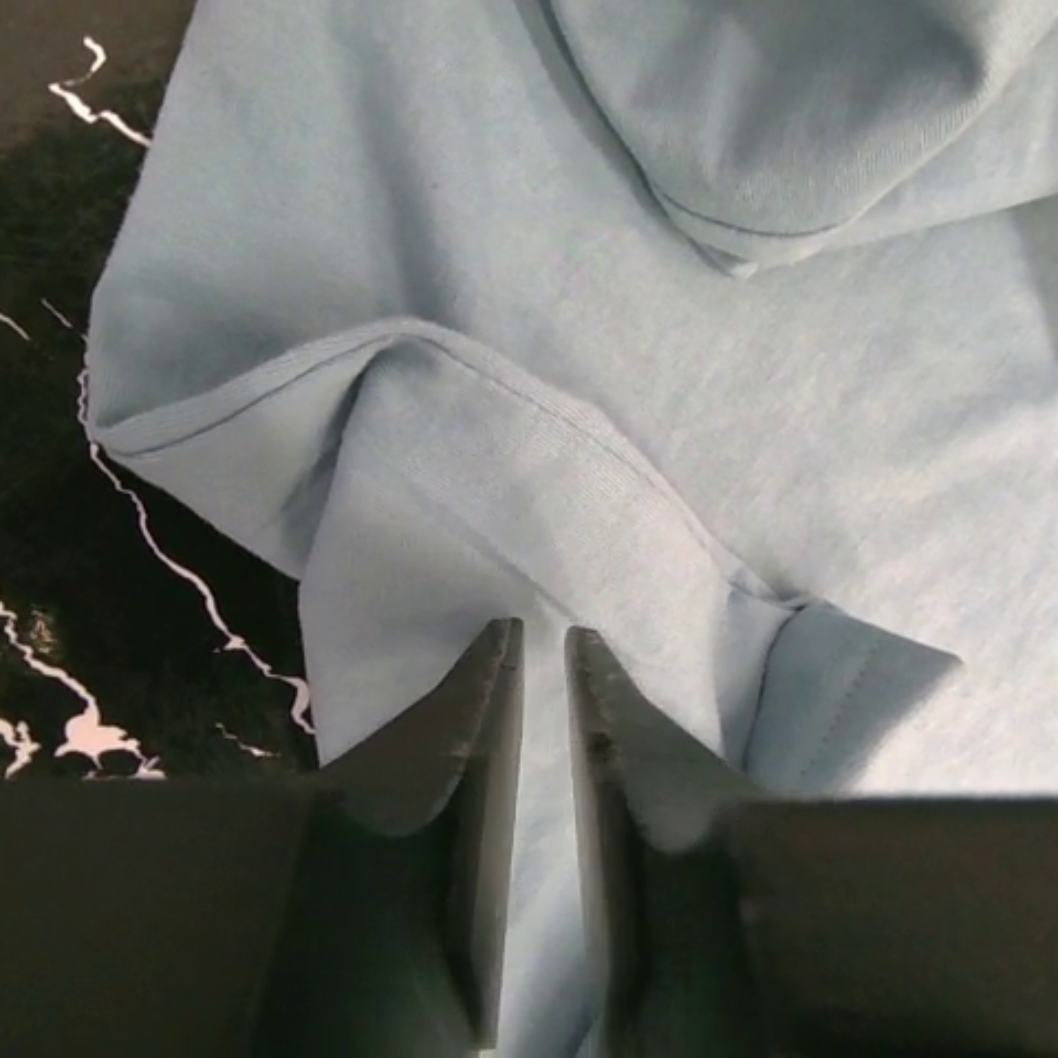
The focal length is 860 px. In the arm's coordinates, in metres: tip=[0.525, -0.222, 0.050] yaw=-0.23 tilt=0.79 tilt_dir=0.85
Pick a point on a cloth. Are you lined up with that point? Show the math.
Cloth: at (763, 342)
Going straight down, the gripper lands at: (477, 603)
Gap right in the picture ≈ 0.066 m
Gap up in the picture ≈ 0.055 m
Picture right, in the arm's axes = (cos(yaw), sin(yaw)) = (cos(-0.23), sin(-0.23)) = (0.974, -0.228)
Picture up, in the arm's axes = (-sin(yaw), cos(yaw)) = (0.228, 0.974)
Move = gap right × picture right + gap up × picture up = 0.066 × (0.974, -0.228) + 0.055 × (0.228, 0.974) = (0.077, 0.039) m
New position = tip + move = (0.525, -0.222) + (0.077, 0.039) = (0.602, -0.183) m
Length of the move = √(0.077² + 0.039²) = 0.086 m
Lined up (within 0.02 m)? 0.086 ≥ 0.02, so no
